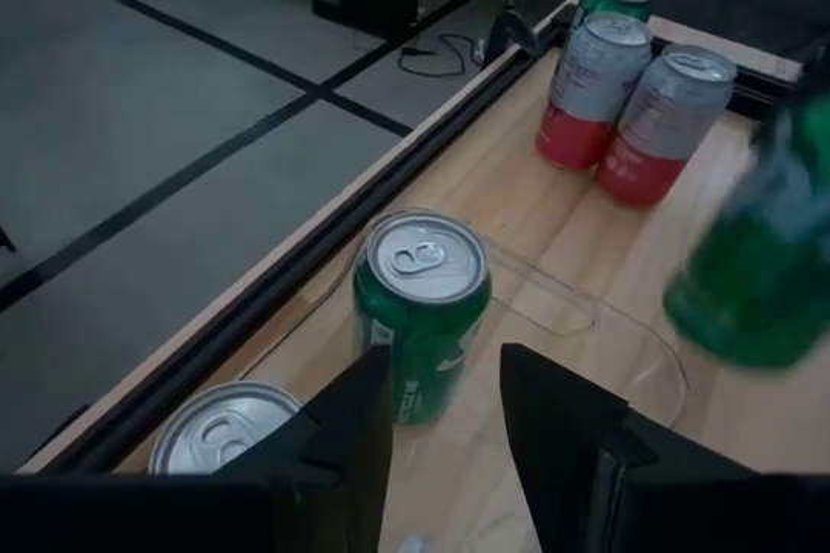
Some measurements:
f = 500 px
If the gripper always grabs whichever remaining object is closest to the camera, would it grab the red can at pixel (604,59) later than the green soda can at pixel (783,269)?
yes
Taking leftward in the camera view as positive, is the sideways position of the green soda can at pixel (783,269) minus that of the gripper positive or negative?
negative
If someone viewed this photo upside down, would the green soda can at pixel (783,269) look higher than the red can at pixel (604,59) to them?
yes
In a 180-degree rotated copy of this photo, is the gripper to the right of the green soda can at pixel (783,269)?
yes
